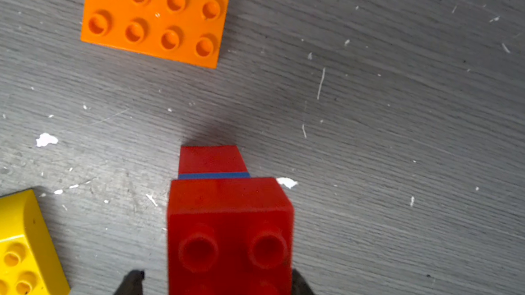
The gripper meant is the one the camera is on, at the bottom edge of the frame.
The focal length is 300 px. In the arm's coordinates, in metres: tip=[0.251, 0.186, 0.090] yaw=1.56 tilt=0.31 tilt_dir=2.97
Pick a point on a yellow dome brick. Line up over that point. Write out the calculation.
Yellow dome brick: at (12, 254)
Going straight down, the gripper lands at: (221, 284)
Offset right in the image ~ -0.102 m
Offset up in the image ~ -0.025 m, after correcting for the viewing angle (in raw pixels, the point is above the landing spot)
Image right, in the arm's axes = (cos(yaw), sin(yaw)) = (cos(1.56), sin(1.56)) = (0.011, 1.000)
Image up, in the arm's axes = (-sin(yaw), cos(yaw)) = (-1.000, 0.011)
Move = offset right * image right + offset up * image up = -0.102 * (0.011, 1.000) + (-0.025) * (-1.000, 0.011) = (0.024, -0.102) m
Target = tip + move = (0.251, 0.186) + (0.024, -0.102) = (0.275, 0.084) m
Distance to move = sqrt(0.024**2 + (-0.102)**2) = 0.105 m
Lined up to begin with (within 0.02 m)? 0.105 >= 0.02, so no
